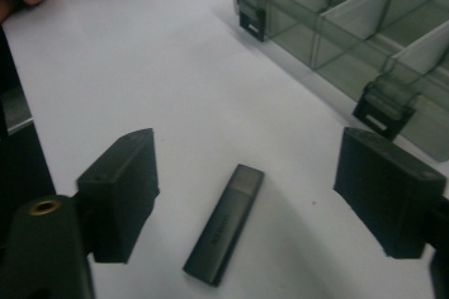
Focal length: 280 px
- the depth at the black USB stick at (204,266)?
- around 123 millimeters
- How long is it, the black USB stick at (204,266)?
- around 61 millimeters
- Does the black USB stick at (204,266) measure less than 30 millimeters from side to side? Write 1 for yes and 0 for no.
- 1
